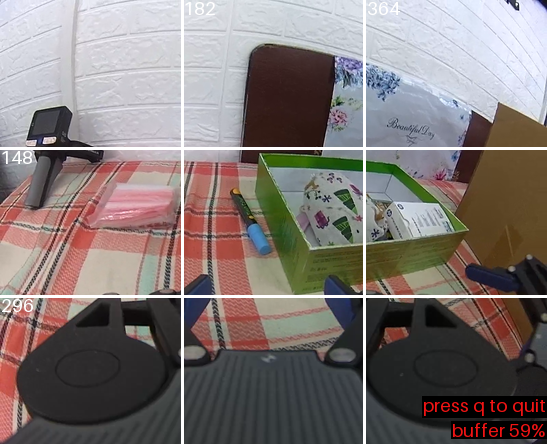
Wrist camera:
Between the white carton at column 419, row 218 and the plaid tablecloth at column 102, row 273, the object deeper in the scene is the white carton.
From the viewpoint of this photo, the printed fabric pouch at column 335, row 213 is 30.7 centimeters away.
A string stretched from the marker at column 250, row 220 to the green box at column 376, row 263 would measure 16.6 centimeters.
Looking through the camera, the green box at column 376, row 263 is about 26.2 centimeters away.
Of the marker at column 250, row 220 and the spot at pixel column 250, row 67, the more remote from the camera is the spot at pixel column 250, row 67.
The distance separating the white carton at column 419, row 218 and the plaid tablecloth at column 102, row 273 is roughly 40.4 centimeters.
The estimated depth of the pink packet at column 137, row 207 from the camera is 29.4 centimeters.
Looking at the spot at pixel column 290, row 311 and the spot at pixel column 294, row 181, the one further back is the spot at pixel column 294, row 181.
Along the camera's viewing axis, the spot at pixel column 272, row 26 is 38.1 centimeters out.
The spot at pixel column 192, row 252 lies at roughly 29.3 centimeters from the camera.
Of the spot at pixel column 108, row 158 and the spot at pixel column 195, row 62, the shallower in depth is the spot at pixel column 195, row 62.
